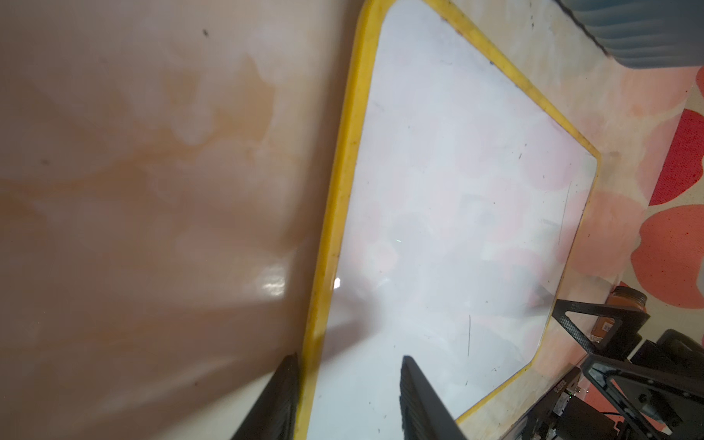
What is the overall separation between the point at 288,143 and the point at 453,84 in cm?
7.4

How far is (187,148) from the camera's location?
67 mm

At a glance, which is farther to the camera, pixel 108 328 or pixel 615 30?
pixel 615 30

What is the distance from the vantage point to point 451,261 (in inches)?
5.37

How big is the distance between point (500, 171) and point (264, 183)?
0.128 metres

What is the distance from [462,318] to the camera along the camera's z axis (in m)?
0.160

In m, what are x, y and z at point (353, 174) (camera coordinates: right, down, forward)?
(0.001, -0.015, 0.090)

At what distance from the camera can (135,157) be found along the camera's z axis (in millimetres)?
61

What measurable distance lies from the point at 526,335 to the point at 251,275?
27.4 cm

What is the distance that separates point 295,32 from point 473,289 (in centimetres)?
15.2

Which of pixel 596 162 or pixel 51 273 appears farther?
pixel 596 162

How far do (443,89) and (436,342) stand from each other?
12.5cm

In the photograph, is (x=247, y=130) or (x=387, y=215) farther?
(x=387, y=215)

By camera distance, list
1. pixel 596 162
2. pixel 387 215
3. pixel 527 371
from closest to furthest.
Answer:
pixel 387 215 → pixel 596 162 → pixel 527 371

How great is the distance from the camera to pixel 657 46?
6.16 inches

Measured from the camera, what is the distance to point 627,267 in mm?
563

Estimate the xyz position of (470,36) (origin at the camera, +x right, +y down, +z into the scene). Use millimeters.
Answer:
(49, -71, 108)

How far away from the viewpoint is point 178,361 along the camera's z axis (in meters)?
0.079

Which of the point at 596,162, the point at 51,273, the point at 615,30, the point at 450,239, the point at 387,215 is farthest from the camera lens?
the point at 596,162

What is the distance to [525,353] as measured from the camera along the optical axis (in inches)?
10.38

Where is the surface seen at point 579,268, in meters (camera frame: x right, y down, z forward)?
(0.268, 0.053, 0.306)

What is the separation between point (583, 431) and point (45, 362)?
0.558 meters

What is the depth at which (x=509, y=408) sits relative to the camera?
0.933 ft
